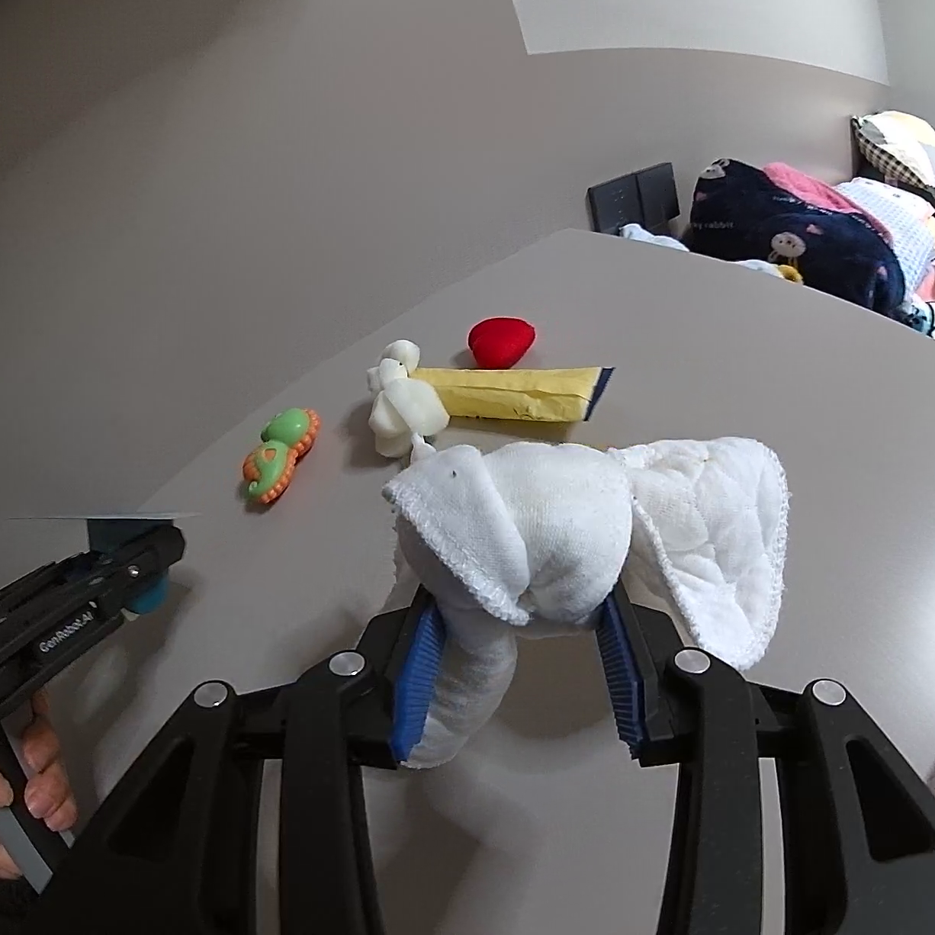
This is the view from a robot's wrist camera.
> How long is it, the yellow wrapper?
9.6 centimetres
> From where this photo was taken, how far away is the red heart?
31.0 centimetres
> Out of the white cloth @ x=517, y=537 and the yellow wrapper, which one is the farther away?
The yellow wrapper
